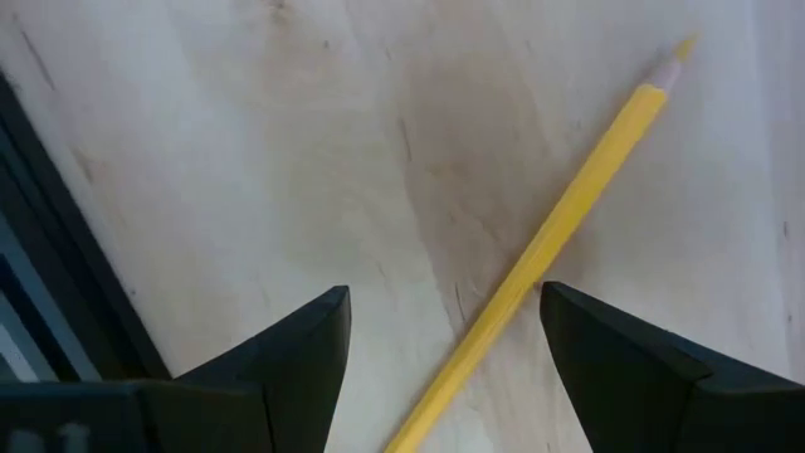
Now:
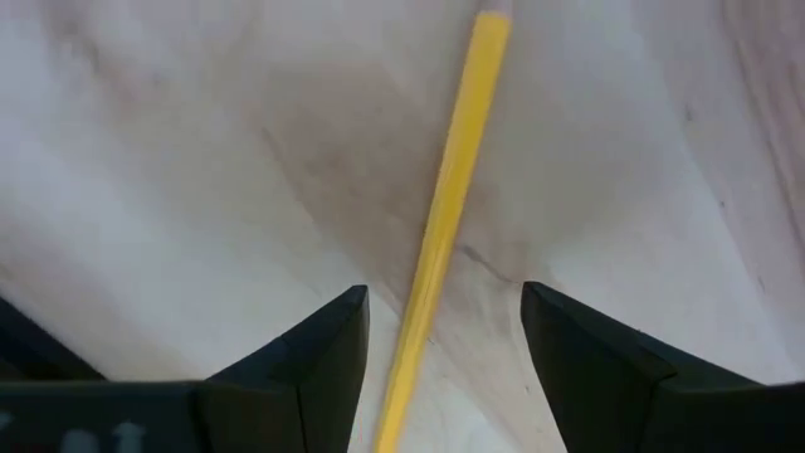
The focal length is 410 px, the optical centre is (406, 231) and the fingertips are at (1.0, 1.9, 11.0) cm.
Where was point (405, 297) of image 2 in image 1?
[470, 319]
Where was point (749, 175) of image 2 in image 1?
out of view
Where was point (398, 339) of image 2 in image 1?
[446, 360]
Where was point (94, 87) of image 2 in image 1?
[262, 35]
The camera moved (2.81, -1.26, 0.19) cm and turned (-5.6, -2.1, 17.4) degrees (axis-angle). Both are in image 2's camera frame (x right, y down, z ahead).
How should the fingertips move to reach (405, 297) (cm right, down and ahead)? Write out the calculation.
Match in image 1: (470, 319)
Lens distortion: small
With the camera's turn undone = (470, 319) rotated by (5.6, 2.1, -17.4) degrees = (502, 254)
Shift in x = 502 − 405 = 97 px
Pixels from centre = 502 − 406 = 96 px
Depth = (focal length × move right − pixels from centre × move ahead) / shift = (410 × 2.81 − 96 × 0.19) / 97 = (1152.1 − 18.24) / 97 = 1133.86 / 97 = 11.7 cm
Right of the camera = (x − centre x) × depth / focal length = (405 − 406) × 11.7 / 410 = 0.0 cm
Down from the camera = (y − centre y) × depth / focal length = (297 − 231) × 11.7 / 410 = 1.9 cm
From the fingertips = (right, down, depth) − fingertips = (0.0, 1.9, 11.7) − (1.0, 1.9, 11.0) = (-1.0, 0.0, 0.7) cm
Would closing now pinch that exact spot? maybe
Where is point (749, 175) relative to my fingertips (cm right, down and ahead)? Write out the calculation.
Match in image 1: out of view, so can't triangulate
Depth ≈ 9.9 cm
Right of the camera = (x − centre x) × depth / focal length = (749 − 406) × 9.9 / 410 = 8.3 cm
Down from the camera = (y − centre y) × depth / focal length = (175 − 231) × 9.9 / 410 = -1.4 cm
From the fingertips = (right, down, depth) − fingertips = (8.3, -1.4, 9.9) − (1.0, 1.9, 11.0) = (7.3, -3.3, -1.1) cm
Would closing now pinch that exact spot? no
